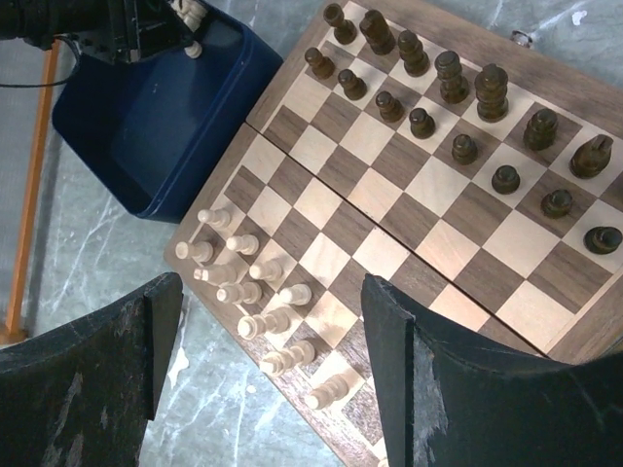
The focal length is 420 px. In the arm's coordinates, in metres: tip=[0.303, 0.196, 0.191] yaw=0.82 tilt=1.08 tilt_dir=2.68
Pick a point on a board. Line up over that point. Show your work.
Board: pixel (490, 234)
Going straight down, the gripper lands at: (388, 286)
Error right in the image ≈ 0.065 m
Error up in the image ≈ 0.032 m
Image right, in the arm's axes = (cos(yaw), sin(yaw)) = (cos(0.82), sin(0.82)) = (0.682, 0.731)
Image up, in the arm's axes = (-sin(yaw), cos(yaw)) = (-0.731, 0.682)
Move = error right × image right + error up × image up = 0.065 × (0.682, 0.731) + 0.032 × (-0.731, 0.682) = (0.021, 0.069) m
Goal = tip + move = (0.303, 0.196) + (0.021, 0.069) = (0.324, 0.265) m
Length of the move = √(0.021² + 0.069²) = 0.072 m
Lined up before the move (within 0.02 m)? 0.072 ≥ 0.02, so no
